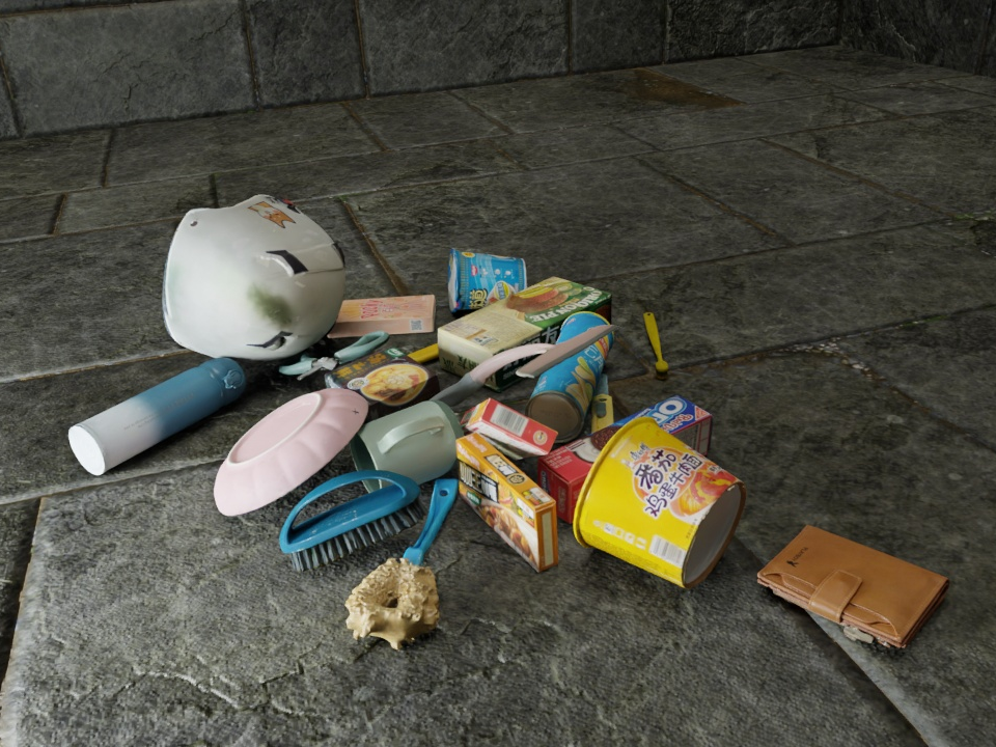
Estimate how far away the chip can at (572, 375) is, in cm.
116.6
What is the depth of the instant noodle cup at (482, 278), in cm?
144.2
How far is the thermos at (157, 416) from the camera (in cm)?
115.3
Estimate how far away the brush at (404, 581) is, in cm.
90.9
